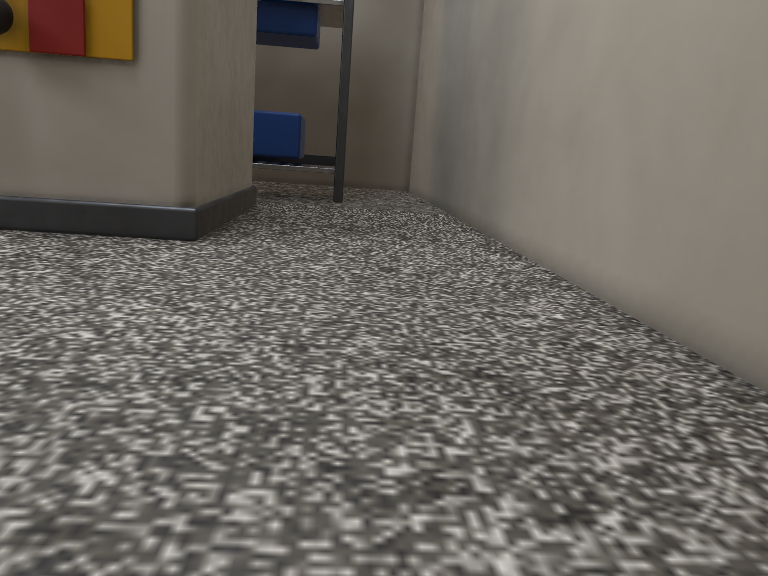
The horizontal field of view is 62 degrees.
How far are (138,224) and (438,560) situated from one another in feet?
3.222

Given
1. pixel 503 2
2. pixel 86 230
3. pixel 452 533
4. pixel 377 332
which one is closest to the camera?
pixel 452 533

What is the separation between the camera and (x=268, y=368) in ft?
1.686

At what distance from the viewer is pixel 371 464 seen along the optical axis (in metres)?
0.367

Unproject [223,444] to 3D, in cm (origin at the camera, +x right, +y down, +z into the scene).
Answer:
(-9.5, 9.3, 37.8)

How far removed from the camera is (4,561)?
0.859 ft

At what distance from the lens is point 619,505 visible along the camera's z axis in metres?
0.342

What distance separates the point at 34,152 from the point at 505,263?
84.5 centimetres

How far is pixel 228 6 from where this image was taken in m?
1.355

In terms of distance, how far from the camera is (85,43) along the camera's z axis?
1.053m

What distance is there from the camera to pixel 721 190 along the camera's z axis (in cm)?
62.6

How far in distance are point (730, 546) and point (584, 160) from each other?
2.482 feet

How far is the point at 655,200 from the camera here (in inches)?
29.70

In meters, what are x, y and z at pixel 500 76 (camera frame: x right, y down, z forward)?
(0.282, -0.512, 1.541)

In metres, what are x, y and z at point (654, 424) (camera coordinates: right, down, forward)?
(0.194, 0.098, 0.457)

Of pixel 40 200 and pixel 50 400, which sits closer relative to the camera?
pixel 50 400

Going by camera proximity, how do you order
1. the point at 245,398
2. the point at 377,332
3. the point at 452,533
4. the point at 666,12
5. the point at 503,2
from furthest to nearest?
1. the point at 503,2
2. the point at 666,12
3. the point at 377,332
4. the point at 245,398
5. the point at 452,533

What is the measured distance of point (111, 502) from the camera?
0.310m

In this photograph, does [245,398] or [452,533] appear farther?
[245,398]

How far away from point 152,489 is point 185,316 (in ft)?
1.127

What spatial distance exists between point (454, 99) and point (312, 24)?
55.3 centimetres

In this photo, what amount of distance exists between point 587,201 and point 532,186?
285 mm

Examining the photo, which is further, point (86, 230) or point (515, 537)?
point (86, 230)
